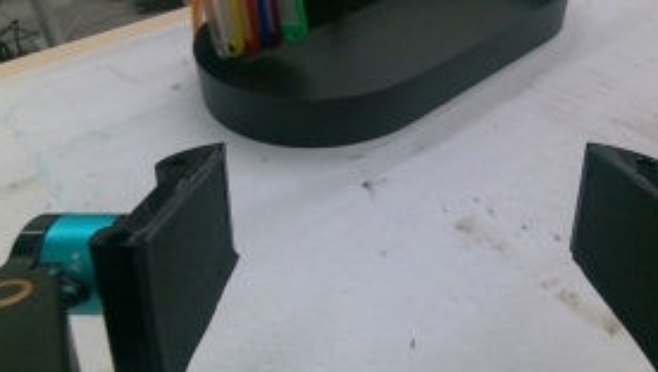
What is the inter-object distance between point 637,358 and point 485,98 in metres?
0.170

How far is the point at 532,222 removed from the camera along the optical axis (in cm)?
22.1

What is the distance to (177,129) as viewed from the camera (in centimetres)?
29.2

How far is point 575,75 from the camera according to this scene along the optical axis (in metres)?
0.317

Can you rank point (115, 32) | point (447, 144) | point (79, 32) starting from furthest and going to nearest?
point (79, 32)
point (115, 32)
point (447, 144)

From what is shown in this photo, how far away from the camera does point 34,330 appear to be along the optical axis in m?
0.060

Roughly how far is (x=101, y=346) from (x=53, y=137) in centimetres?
15.3

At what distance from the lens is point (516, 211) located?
22.8 centimetres

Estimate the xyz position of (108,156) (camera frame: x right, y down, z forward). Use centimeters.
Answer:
(-11.6, -1.6, 27.7)

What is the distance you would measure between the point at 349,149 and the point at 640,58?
21.5 cm

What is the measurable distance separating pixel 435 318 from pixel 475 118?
0.138m

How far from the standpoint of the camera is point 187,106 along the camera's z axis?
311 millimetres

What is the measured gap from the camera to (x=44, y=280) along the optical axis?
0.070 meters

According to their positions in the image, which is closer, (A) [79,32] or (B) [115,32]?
(B) [115,32]

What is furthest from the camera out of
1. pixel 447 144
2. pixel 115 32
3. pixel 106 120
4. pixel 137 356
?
pixel 115 32

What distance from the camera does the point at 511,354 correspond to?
175mm

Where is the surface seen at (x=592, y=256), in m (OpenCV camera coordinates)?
(0.051, 0.014, 0.097)

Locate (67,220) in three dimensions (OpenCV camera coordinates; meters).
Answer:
(-0.042, 0.005, 0.085)

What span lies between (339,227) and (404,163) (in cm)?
5.5

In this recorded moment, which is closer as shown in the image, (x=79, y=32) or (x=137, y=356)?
(x=137, y=356)

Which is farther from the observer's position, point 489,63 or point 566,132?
point 489,63

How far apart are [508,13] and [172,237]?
1.269ft

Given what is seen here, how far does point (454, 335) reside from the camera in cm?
18.2
